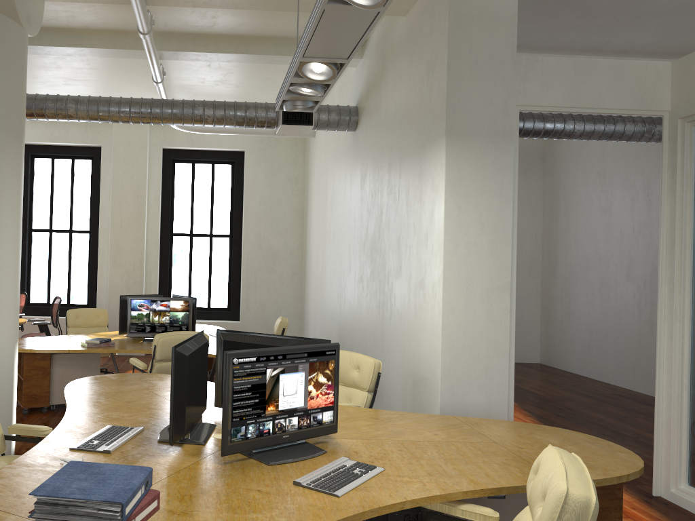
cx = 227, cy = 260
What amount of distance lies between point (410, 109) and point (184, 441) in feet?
12.4

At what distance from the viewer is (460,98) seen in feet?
15.3

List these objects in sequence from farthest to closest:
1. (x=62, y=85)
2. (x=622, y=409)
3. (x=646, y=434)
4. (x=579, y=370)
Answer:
1. (x=579, y=370)
2. (x=62, y=85)
3. (x=622, y=409)
4. (x=646, y=434)

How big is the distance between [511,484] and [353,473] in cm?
72

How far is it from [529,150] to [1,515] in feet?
39.4

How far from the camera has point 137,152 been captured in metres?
11.3

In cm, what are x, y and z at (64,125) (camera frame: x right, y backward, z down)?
(-310, -1144, -257)

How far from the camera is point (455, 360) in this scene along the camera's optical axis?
183 inches

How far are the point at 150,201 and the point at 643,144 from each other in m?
8.12

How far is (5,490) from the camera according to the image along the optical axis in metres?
2.51

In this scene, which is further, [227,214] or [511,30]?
[227,214]

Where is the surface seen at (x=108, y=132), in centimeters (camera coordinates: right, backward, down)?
(-227, -1147, -244)

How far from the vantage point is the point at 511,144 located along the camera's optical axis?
4685mm

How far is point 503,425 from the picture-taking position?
151 inches

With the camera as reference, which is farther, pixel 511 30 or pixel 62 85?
pixel 62 85

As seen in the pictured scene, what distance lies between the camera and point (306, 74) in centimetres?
364

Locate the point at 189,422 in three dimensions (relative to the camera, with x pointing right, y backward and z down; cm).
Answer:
(-20, -321, 87)

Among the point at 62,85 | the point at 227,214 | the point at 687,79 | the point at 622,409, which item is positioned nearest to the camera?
the point at 687,79

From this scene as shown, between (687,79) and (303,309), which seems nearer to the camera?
(687,79)

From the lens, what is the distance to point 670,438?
4633 millimetres

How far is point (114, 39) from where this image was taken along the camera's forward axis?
286 inches

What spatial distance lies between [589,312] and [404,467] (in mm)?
8972

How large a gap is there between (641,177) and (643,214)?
0.57 m
